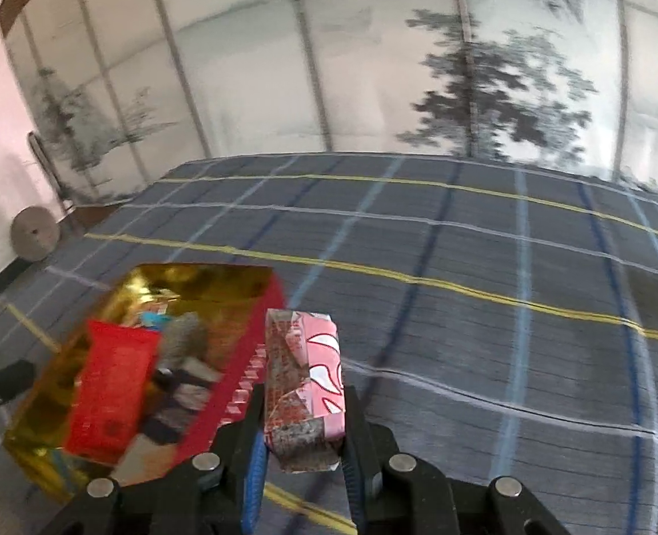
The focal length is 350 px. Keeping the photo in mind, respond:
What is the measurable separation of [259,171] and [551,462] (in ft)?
2.079

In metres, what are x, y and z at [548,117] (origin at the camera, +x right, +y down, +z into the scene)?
(0.640, -0.449, 0.807)

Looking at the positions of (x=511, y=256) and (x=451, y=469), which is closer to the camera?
(x=451, y=469)

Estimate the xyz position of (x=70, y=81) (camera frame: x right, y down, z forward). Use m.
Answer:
(-1.308, -1.025, 1.270)

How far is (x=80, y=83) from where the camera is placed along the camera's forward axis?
49.88 inches

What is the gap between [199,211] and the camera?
1.794 feet

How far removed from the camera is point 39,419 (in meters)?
0.208

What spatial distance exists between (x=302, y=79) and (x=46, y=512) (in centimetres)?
122.4

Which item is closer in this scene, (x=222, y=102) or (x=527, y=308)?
(x=527, y=308)

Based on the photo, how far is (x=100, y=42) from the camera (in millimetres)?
1094

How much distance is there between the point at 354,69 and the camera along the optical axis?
0.967 m

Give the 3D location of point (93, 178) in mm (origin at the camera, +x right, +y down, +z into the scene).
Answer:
(-1390, -571, 1717)

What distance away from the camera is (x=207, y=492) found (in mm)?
64

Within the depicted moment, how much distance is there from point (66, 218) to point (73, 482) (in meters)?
3.164

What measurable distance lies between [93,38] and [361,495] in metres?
1.858

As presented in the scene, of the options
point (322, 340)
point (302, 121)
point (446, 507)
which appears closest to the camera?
point (446, 507)

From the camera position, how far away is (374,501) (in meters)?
0.065

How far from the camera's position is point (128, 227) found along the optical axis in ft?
1.857

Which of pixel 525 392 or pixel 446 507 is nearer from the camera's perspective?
pixel 446 507

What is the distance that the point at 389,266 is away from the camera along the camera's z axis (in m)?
0.348

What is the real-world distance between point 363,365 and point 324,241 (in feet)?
0.605

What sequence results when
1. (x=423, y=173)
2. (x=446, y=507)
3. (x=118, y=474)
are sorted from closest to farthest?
(x=446, y=507) → (x=118, y=474) → (x=423, y=173)

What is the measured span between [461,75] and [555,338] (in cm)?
86.6
